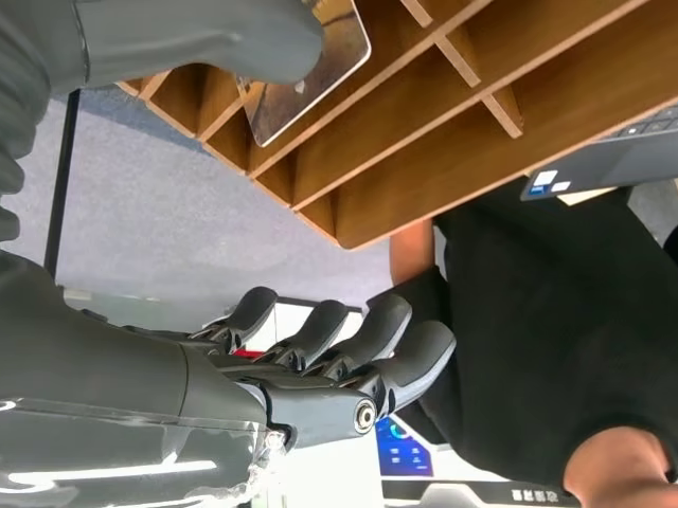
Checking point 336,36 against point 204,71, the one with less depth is point 336,36.
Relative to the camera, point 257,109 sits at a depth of 14.7cm.
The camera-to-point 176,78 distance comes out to 16.8cm.
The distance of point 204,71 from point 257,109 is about 4.7cm.
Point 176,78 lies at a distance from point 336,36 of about 7.5cm.
